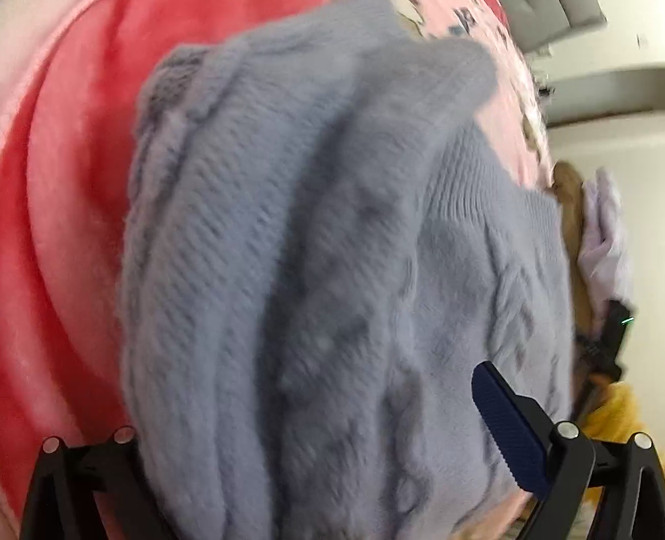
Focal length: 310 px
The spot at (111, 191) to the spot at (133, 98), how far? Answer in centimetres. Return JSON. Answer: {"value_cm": 3.8}
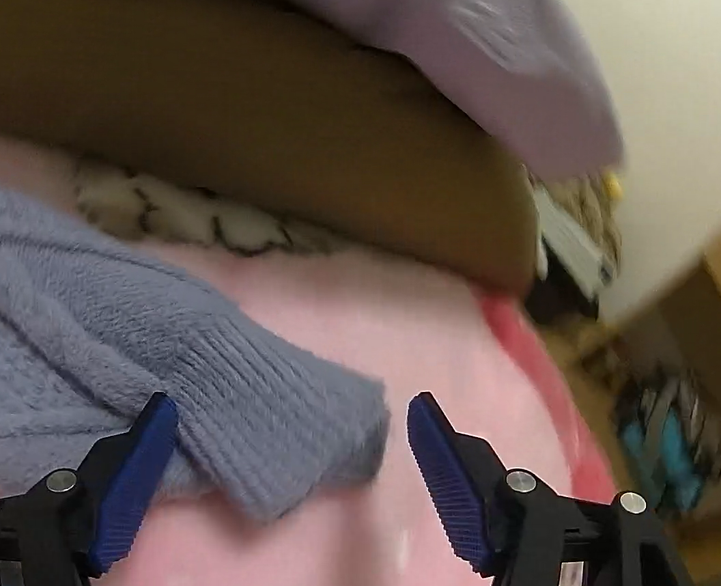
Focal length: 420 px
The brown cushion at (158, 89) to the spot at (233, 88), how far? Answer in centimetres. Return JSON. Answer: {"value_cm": 2.9}
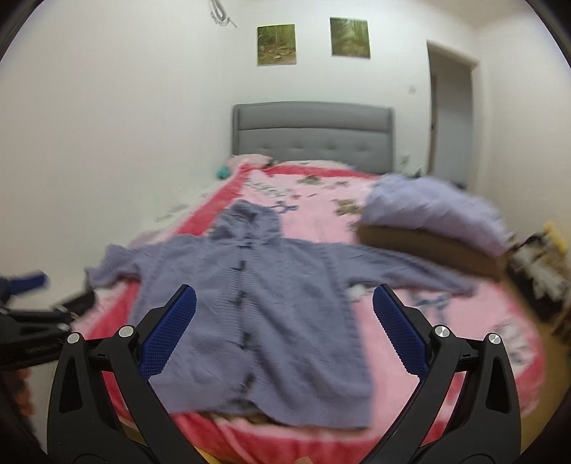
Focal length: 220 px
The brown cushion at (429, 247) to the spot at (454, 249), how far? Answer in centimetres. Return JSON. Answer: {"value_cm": 8.3}
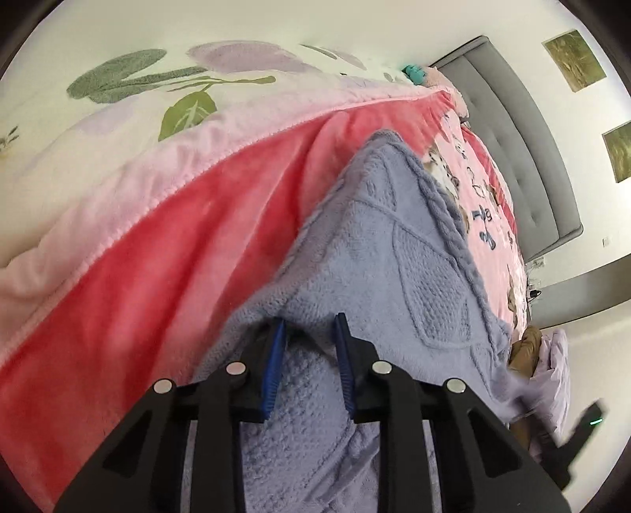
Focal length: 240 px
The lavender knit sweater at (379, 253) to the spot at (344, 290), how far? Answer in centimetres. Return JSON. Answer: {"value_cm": 4.8}
